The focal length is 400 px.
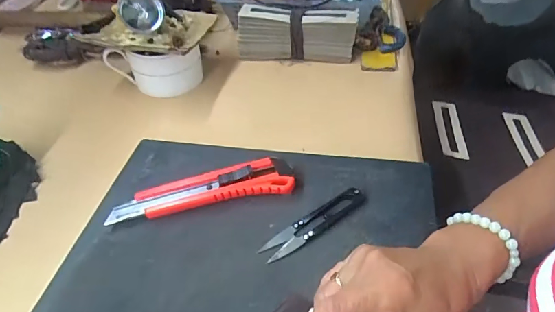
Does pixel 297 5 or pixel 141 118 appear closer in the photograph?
pixel 141 118

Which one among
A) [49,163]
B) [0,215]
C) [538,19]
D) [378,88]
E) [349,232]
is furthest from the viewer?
[538,19]

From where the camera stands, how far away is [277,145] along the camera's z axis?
59.5 centimetres

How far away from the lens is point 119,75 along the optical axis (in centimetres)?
50.9

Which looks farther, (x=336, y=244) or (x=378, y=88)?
(x=378, y=88)

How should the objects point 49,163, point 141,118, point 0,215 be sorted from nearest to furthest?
point 0,215
point 49,163
point 141,118

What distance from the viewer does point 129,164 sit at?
0.401 metres

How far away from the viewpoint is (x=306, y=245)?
322 mm

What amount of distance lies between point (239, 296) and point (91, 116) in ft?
0.992

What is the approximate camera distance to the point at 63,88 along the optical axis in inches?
20.58

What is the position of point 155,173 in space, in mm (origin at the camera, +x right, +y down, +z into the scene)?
(-113, 17, 389)

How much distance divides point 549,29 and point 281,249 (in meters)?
0.806

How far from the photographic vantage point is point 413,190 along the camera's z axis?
359 millimetres

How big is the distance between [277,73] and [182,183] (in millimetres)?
248

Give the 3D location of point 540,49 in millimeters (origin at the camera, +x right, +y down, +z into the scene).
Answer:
(581, -235, 816)

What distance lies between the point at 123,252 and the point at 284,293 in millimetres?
133

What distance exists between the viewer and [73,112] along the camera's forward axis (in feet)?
1.609

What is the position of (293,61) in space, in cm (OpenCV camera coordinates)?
(2.4, -13.3, 55.7)

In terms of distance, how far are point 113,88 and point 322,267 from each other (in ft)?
1.136

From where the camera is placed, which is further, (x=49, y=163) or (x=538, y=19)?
(x=538, y=19)

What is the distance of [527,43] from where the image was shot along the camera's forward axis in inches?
31.65

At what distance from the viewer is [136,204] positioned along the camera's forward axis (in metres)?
0.349

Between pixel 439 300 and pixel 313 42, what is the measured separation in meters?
0.395
